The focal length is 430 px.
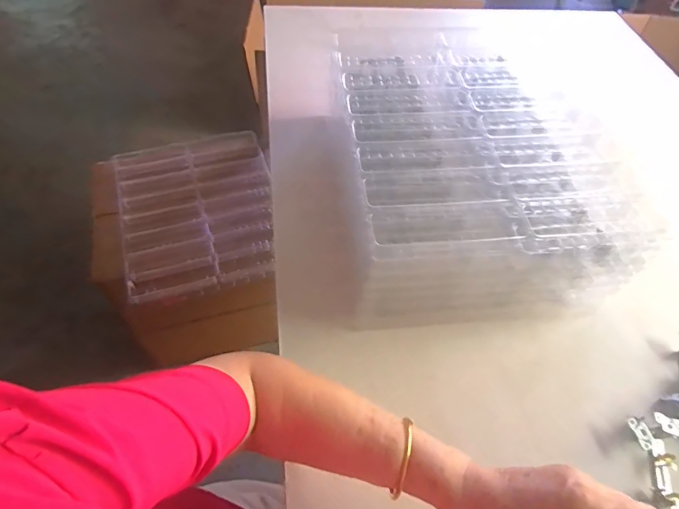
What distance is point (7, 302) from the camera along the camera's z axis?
4.418 ft

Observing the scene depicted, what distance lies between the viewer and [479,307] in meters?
0.552

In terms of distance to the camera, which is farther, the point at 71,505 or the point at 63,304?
the point at 63,304

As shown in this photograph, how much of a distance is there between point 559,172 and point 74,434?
0.569 metres

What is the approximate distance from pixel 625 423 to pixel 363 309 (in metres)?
0.330

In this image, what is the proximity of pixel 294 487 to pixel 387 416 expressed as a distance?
0.479ft

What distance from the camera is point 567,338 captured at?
0.561 metres

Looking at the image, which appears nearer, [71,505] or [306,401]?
[71,505]

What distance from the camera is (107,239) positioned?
950mm

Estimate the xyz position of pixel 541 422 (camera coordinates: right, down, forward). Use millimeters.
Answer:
(235, 196, 499)

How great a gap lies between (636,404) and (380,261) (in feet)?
1.174

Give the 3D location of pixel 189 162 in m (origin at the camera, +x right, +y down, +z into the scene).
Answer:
(-0.367, -0.224, 1.049)

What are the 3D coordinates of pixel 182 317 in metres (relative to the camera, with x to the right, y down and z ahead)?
(-0.388, 0.155, 1.064)

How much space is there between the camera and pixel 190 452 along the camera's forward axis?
0.312 m

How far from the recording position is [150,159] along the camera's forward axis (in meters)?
1.050

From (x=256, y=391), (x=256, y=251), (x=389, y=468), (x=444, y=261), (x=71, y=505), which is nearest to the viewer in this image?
(x=71, y=505)

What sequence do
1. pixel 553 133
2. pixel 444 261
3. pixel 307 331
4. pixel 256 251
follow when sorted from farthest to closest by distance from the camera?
pixel 256 251 > pixel 553 133 > pixel 307 331 > pixel 444 261

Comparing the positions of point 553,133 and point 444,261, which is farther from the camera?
point 553,133

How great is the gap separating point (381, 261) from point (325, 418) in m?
0.164

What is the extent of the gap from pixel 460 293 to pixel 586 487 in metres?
0.254

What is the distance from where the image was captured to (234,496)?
564 mm

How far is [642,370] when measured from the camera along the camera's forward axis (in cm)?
54.5

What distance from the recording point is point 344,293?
557 millimetres
